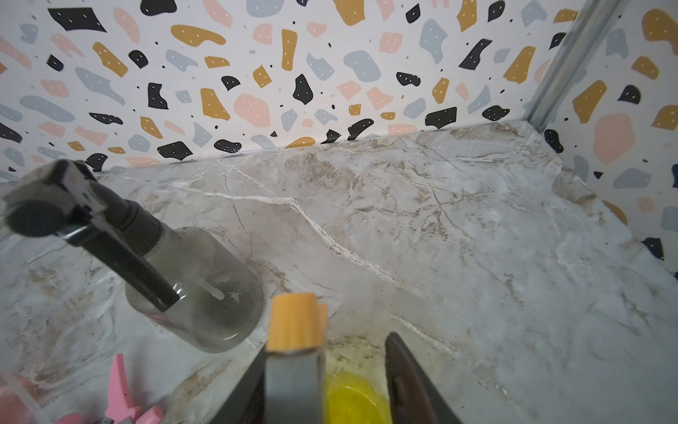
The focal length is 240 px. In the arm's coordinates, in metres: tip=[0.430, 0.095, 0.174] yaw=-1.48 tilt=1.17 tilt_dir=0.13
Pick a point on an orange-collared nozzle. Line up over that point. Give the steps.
Orange-collared nozzle: pixel (293, 330)
Going straight down, the gripper lands at: (335, 346)
Error right in the image ≈ -0.009 m
Error up in the image ≈ -0.005 m, ignoring height (the point only appears above the landing spot because of the viewpoint)
Image right, in the arm's axes = (cos(yaw), sin(yaw)) = (cos(-1.48), sin(-1.48)) = (0.091, -0.996)
Image up, in the arm's axes = (-sin(yaw), cos(yaw)) = (0.996, 0.091)
Move = error right × image right + error up × image up = -0.009 × (0.091, -0.996) + (-0.005) × (0.996, 0.091) = (-0.006, 0.009) m
New position = tip + move = (0.430, 0.095) + (-0.006, 0.009) = (0.424, 0.104) m
Length of the move = √((-0.006)² + 0.009²) = 0.011 m
Lined up before moving (within 0.02 m)? 0.011 < 0.02, so yes
